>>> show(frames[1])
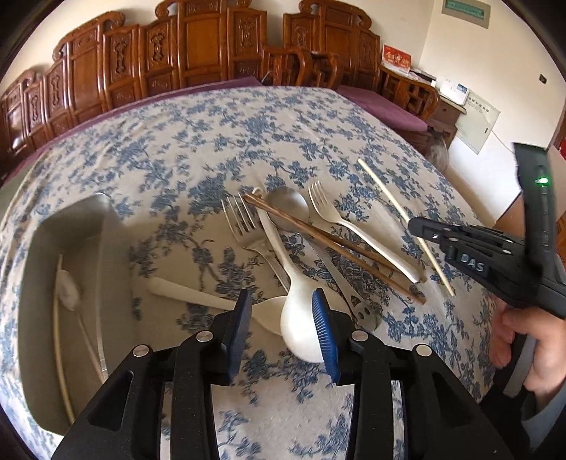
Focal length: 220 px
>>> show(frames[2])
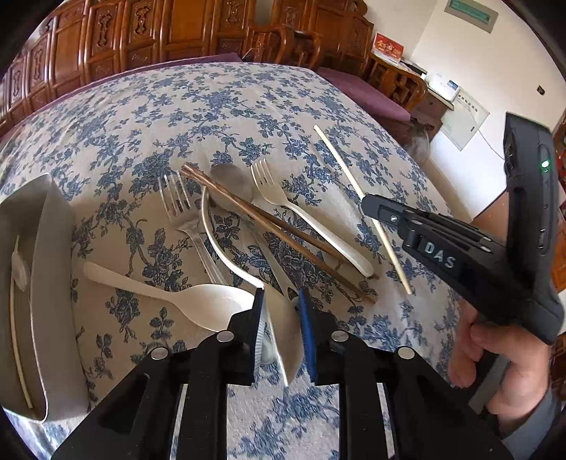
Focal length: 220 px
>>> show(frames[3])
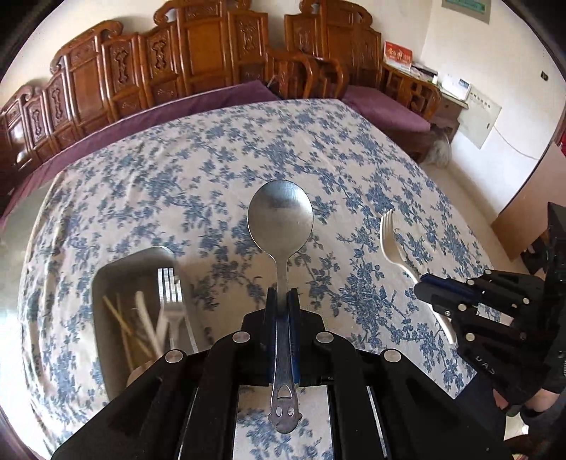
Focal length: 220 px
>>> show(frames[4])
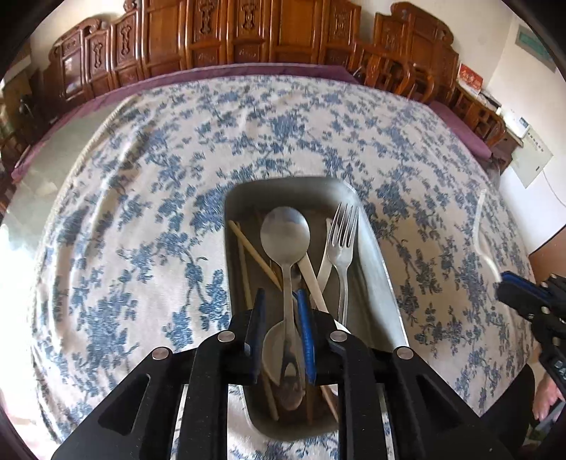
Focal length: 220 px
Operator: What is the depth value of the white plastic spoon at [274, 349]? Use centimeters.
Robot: ~14.7 centimetres.
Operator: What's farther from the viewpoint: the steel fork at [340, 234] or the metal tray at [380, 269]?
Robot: The steel fork.
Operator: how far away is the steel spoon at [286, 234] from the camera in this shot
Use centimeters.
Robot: ~18.6 centimetres.
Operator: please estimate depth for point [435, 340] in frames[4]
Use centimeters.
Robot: ~18.0 centimetres.
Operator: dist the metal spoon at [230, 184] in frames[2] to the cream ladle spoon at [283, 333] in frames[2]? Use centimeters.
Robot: ~14.3 centimetres.
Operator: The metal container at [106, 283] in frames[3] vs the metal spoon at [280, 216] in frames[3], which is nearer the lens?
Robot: The metal spoon.
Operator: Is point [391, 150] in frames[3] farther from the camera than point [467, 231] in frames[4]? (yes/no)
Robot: Yes.
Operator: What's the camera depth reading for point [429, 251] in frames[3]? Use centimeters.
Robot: ~29.8 centimetres.
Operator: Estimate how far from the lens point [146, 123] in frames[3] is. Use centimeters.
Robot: ~72.1 centimetres.
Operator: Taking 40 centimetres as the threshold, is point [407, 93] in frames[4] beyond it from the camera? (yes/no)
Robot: Yes.
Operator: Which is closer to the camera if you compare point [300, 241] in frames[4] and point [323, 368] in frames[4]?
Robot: Point [323, 368] in frames[4].
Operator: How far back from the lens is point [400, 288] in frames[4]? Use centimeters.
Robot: ~20.9 centimetres.
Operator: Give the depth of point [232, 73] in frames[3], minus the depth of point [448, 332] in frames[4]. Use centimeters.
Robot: 71.6 centimetres.
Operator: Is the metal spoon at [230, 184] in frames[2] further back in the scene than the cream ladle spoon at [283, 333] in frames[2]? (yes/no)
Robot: Yes.
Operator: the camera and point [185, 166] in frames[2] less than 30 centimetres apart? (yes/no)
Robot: Yes.
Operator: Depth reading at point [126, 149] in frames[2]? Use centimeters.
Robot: ~20.4 centimetres.
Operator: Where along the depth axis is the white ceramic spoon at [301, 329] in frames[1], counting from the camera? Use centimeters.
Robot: ~13.9 centimetres.
